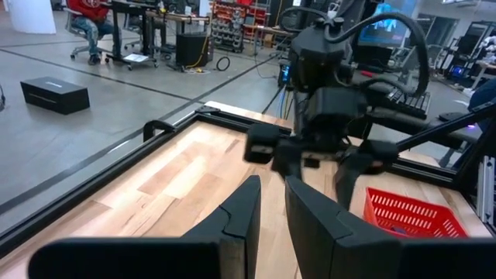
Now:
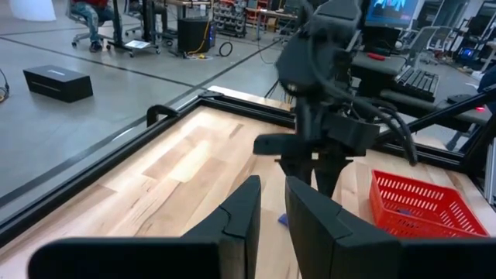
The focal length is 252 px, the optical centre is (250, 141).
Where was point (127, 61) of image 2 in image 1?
[125, 74]
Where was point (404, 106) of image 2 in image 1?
[398, 123]
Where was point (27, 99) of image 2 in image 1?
[23, 110]
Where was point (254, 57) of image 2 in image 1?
[251, 72]
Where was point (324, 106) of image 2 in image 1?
moved
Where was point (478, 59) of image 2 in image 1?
[468, 76]
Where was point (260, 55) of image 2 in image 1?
[257, 70]
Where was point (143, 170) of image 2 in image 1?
[139, 185]
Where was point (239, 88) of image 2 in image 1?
[236, 102]
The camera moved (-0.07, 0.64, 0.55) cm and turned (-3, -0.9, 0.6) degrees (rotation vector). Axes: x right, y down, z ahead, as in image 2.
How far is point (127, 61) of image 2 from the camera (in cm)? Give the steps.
Same point in image 1: (125, 74)
Lens distortion: small
With the camera's turn undone = (125, 74) rotated by (3, 0.9, -0.6) degrees = (127, 62)
Parallax in y = 62 − 61 = 1 px, too small to triangulate
Estimated depth ≈ 363.2 cm
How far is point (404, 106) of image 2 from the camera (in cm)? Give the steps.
Same point in image 1: (398, 123)
Lens distortion: small
With the camera's turn undone = (398, 123) rotated by (3, 0.9, -0.6) degrees = (404, 108)
Parallax in y = 108 − 106 = 2 px, too small to triangulate
Estimated depth ≈ 89.1 cm
